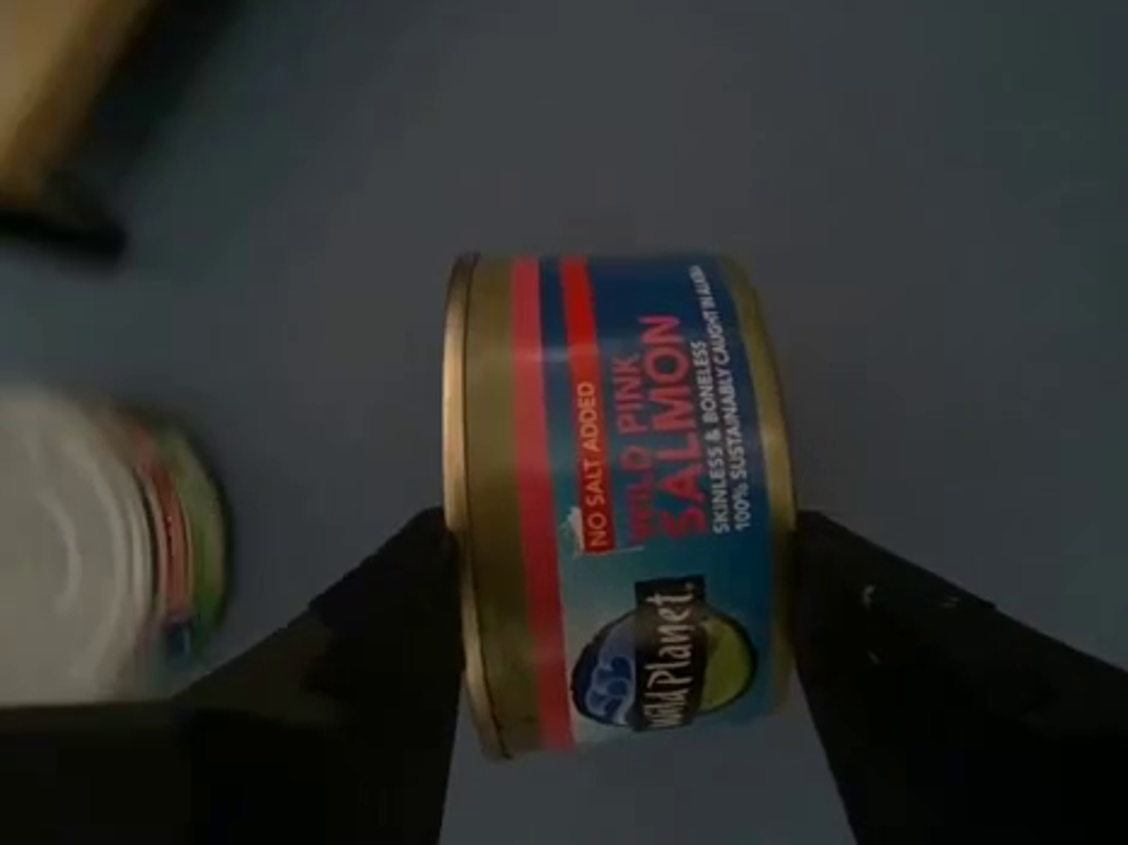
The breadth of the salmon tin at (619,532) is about 45 millimeters.
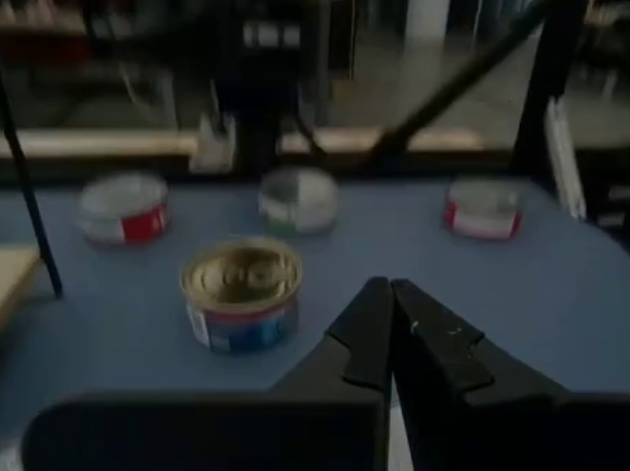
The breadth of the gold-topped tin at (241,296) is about 76 millimeters.
